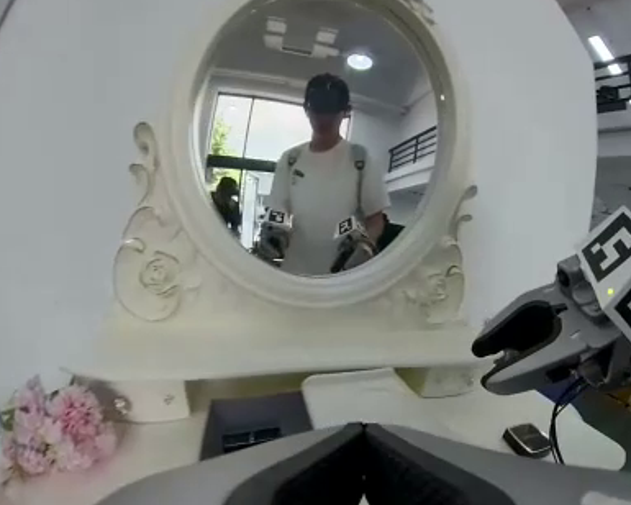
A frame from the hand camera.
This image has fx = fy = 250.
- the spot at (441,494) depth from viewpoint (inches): 1.6
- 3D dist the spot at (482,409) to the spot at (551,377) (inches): 11.5
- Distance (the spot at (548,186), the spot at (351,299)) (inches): 27.2
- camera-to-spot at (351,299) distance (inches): 16.6
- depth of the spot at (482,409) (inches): 12.6
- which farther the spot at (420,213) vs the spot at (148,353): spot at (420,213)
